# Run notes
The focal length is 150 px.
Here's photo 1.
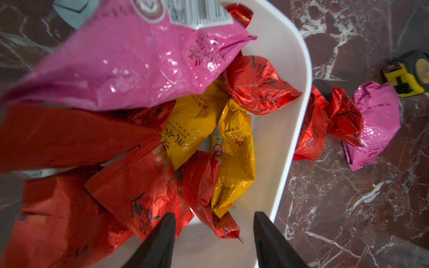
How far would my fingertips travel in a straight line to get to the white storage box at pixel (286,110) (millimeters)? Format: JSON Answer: {"value_mm": 116}
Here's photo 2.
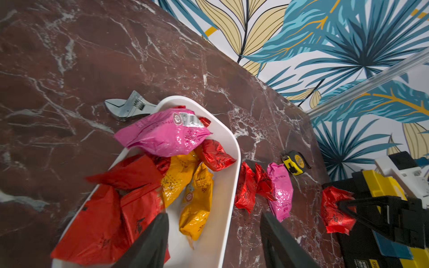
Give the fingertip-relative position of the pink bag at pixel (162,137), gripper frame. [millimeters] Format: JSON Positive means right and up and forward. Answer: {"right_mm": -53, "up_mm": 15, "forward_mm": 75}
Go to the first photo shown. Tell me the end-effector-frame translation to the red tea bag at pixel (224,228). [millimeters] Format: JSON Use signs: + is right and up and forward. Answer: {"right_mm": 8, "up_mm": -32, "forward_mm": 14}
